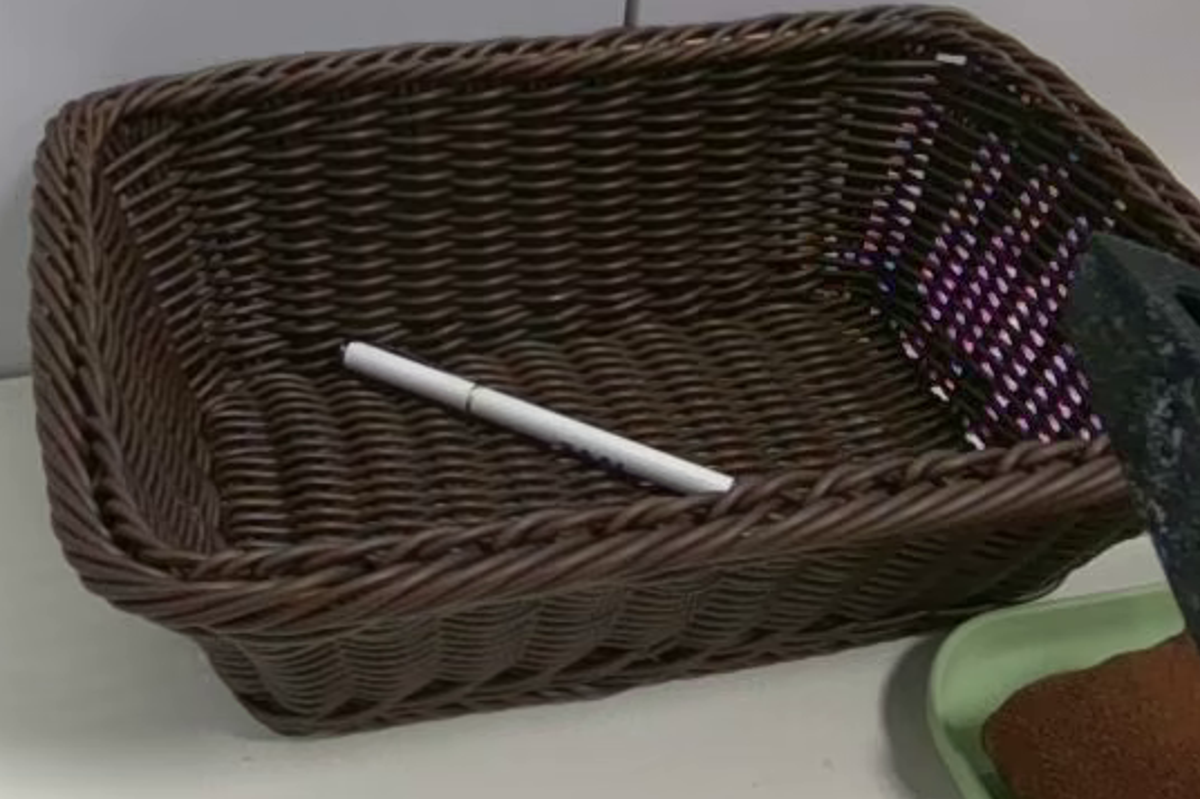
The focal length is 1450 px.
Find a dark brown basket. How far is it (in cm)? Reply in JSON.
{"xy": [726, 231], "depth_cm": 48.2}
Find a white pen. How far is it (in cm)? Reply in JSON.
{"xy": [386, 365], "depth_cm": 45.8}
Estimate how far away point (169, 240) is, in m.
0.437
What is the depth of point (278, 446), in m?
0.441
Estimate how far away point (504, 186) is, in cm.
45.5
